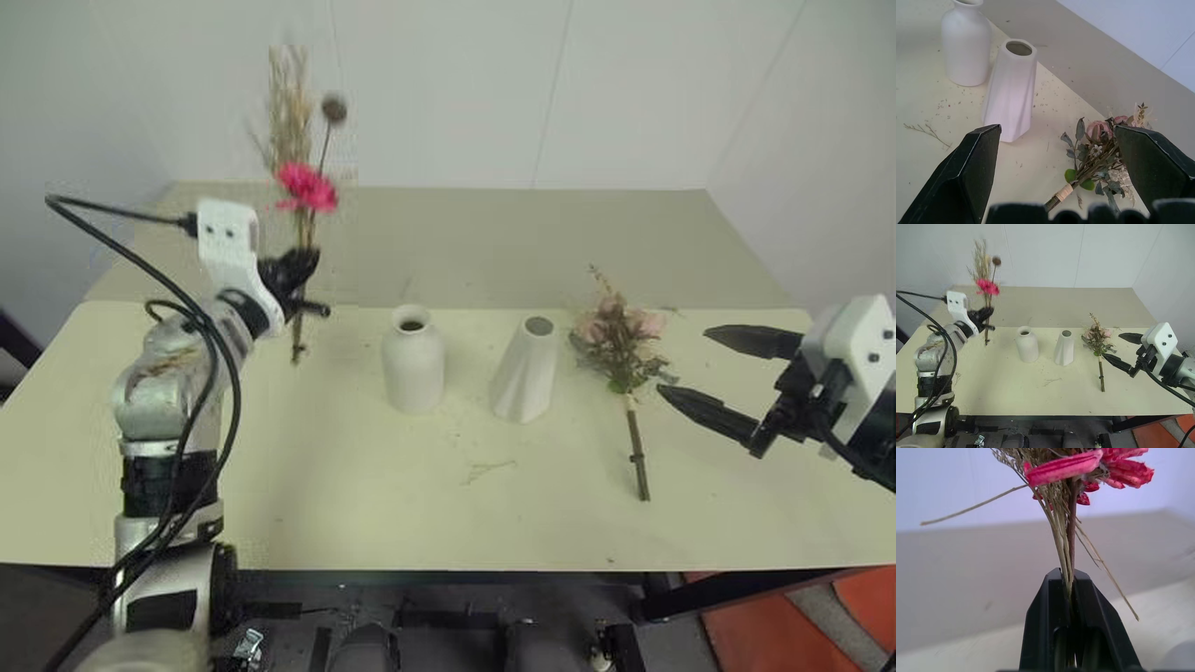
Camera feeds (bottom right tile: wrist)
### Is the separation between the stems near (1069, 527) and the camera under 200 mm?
Yes

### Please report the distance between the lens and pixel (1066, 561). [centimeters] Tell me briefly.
Pixel (1066, 561) has a depth from the camera of 7.9 cm.

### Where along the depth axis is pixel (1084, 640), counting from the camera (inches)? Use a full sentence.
From the viewpoint of this photo, pixel (1084, 640) is 2.5 in away.

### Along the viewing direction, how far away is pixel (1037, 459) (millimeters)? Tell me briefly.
Measured from the camera, pixel (1037, 459) is 86 mm away.

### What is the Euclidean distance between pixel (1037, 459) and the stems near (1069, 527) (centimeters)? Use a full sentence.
In the real scene, pixel (1037, 459) and the stems near (1069, 527) are separated by 3.7 cm, point to point.

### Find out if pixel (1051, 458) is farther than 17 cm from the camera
No

